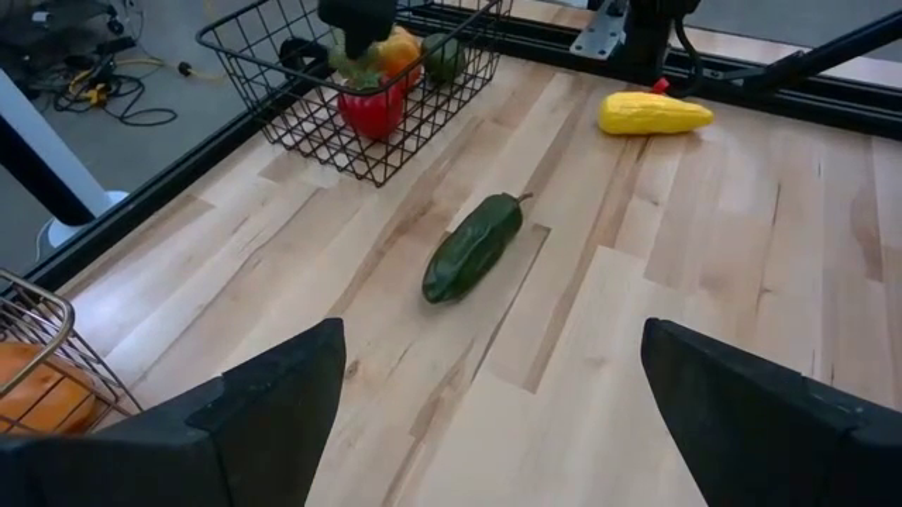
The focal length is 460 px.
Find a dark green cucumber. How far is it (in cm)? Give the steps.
Location: (471, 248)
Edge pixels: (458, 229), (495, 263)
Apparent size = √((495 − 458)² + (263 − 229)²) = 50 px
Actual size ≈ 4.3 cm
Distance = focal length × actual size ÷ apparent size = 460 × 4.3 ÷ 50 = 39.6 cm
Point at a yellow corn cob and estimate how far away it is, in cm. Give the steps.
Location: (634, 111)
Edge pixels: (599, 113), (712, 113)
Apparent size = 712 − 599 = 113 px
Actual size ≈ 12.1 cm
Distance = focal length × actual size ÷ apparent size = 460 × 12.1 ÷ 113 = 49.3 cm
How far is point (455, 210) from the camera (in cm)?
44.1
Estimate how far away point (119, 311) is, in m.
0.38
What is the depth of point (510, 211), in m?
0.39
